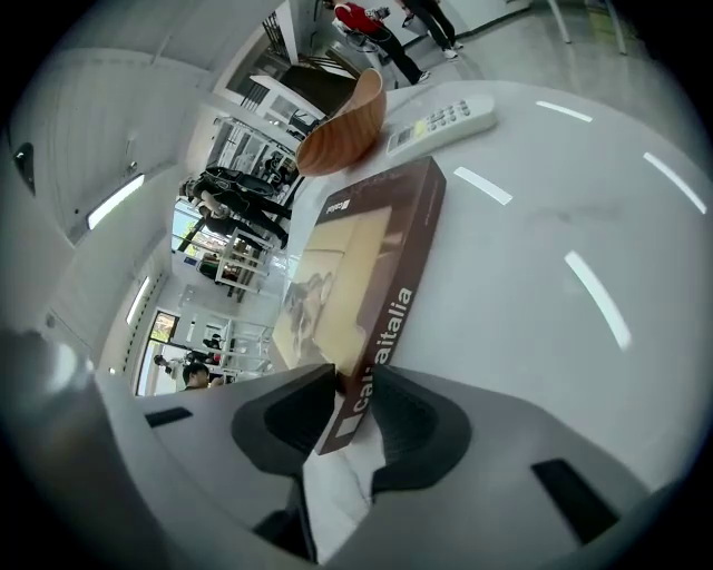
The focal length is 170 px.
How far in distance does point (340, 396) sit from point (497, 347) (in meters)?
0.101

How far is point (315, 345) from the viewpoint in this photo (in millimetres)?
133

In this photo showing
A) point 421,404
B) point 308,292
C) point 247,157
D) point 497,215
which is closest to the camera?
point 421,404

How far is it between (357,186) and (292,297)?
0.143 m

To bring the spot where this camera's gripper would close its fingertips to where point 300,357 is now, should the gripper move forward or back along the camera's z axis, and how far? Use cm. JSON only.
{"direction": "forward", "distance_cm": 3.8}

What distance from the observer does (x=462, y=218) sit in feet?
0.333

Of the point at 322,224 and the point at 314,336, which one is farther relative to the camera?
the point at 322,224

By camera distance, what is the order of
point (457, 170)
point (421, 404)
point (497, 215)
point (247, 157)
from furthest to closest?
1. point (247, 157)
2. point (457, 170)
3. point (497, 215)
4. point (421, 404)

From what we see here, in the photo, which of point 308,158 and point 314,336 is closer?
point 314,336

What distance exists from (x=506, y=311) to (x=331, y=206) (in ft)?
0.642

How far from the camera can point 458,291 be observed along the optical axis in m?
0.093

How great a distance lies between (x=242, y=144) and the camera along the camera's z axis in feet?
7.595

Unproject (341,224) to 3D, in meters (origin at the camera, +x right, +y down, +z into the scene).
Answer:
(-0.014, -0.060, 0.161)

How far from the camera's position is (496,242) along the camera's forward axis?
8.2cm

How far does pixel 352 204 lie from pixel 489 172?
0.121 meters

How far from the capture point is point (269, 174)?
2766 millimetres

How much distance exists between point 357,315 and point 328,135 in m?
0.212

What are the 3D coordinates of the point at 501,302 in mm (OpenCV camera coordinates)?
(77, 9, 73)

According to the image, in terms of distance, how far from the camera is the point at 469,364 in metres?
0.076

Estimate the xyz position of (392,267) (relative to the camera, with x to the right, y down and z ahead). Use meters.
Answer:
(0.022, -0.011, 0.102)

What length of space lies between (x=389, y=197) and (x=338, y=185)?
21.8cm

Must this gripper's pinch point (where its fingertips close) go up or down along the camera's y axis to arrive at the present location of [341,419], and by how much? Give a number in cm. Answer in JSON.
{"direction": "down", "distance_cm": 4.4}

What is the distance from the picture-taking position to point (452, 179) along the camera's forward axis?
114mm

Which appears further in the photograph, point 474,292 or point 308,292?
point 308,292

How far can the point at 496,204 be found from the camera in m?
0.086

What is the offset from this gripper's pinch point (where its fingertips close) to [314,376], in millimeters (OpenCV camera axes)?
(-15, -4, -24)

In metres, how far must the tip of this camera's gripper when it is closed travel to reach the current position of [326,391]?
0.022
